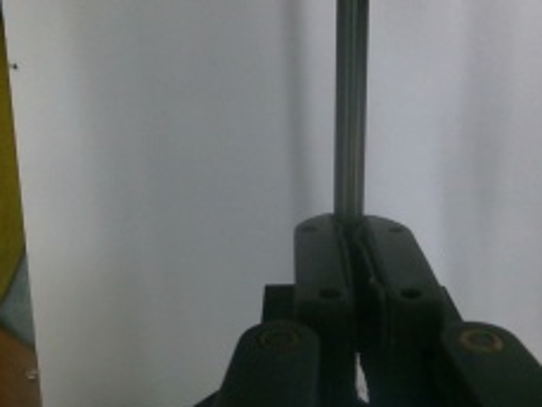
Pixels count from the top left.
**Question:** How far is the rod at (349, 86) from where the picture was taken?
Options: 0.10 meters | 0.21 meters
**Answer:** 0.10 meters

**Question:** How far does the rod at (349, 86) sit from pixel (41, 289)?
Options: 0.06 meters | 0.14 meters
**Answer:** 0.14 meters

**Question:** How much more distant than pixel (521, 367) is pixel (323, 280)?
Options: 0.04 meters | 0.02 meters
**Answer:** 0.02 meters

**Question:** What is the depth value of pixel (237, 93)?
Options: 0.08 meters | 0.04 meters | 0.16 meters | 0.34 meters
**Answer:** 0.16 meters

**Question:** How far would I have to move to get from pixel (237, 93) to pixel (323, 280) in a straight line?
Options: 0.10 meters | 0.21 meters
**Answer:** 0.10 meters

